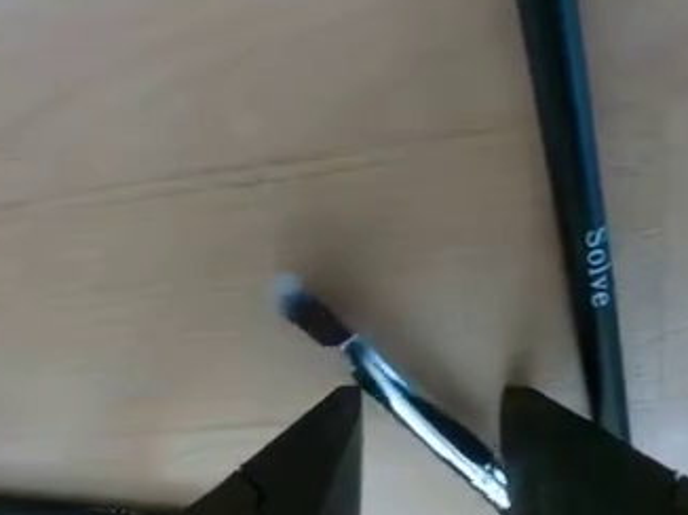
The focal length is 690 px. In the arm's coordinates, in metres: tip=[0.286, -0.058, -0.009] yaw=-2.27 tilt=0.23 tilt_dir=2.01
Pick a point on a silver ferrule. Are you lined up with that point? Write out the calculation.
Silver ferrule: at (374, 376)
Where the gripper would land: (412, 408)
Gap right in the picture ≈ -0.007 m
Gap up in the picture ≈ 0.005 m
Picture right, in the arm's axes = (cos(yaw), sin(yaw)) = (cos(-2.27), sin(-2.27)) = (-0.644, -0.765)
Picture up, in the arm's axes = (-sin(yaw), cos(yaw)) = (0.765, -0.644)
Move = gap right × picture right + gap up × picture up = -0.007 × (-0.644, -0.765) + 0.005 × (0.765, -0.644) = (0.008, 0.002) m
Goal = tip + move = (0.286, -0.058) + (0.008, 0.002) = (0.294, -0.056) m
Distance to move = √(0.008² + 0.002²) = 0.008 m
Lined up (within 0.02 m)? 0.008 < 0.02, so yes
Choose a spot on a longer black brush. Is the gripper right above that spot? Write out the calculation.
Longer black brush: at (572, 161)
Where the gripper would land: (412, 408)
Gap right in the picture ≈ 0.018 m
Gap up in the picture ≈ 0.042 m
Picture right, in the arm's axes = (cos(yaw), sin(yaw)) = (cos(-2.27), sin(-2.27)) = (-0.644, -0.765)
Picture up, in the arm's axes = (-sin(yaw), cos(yaw)) = (0.765, -0.644)
Move = gap right × picture right + gap up × picture up = 0.018 × (-0.644, -0.765) + 0.042 × (0.765, -0.644) = (0.021, -0.041) m
Goal = tip + move = (0.286, -0.058) + (0.021, -0.041) = (0.307, -0.099) m
Distance to move = √(0.021² + (-0.041)²) = 0.046 m
Lined up (within 0.02 m)? 0.046 ≥ 0.02, so no
